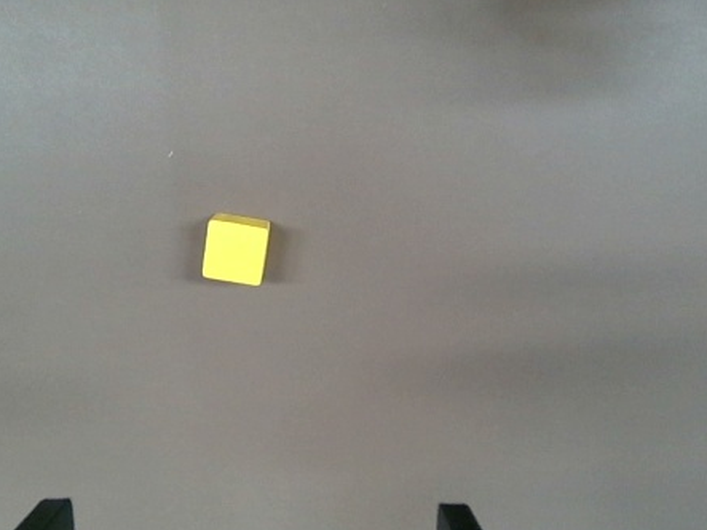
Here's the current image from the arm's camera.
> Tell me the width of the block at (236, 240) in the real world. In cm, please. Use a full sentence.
The physical width of the block at (236, 240) comes out to 4.8 cm.
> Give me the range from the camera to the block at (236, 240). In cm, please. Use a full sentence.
The block at (236, 240) appears at a camera distance of 50.6 cm.
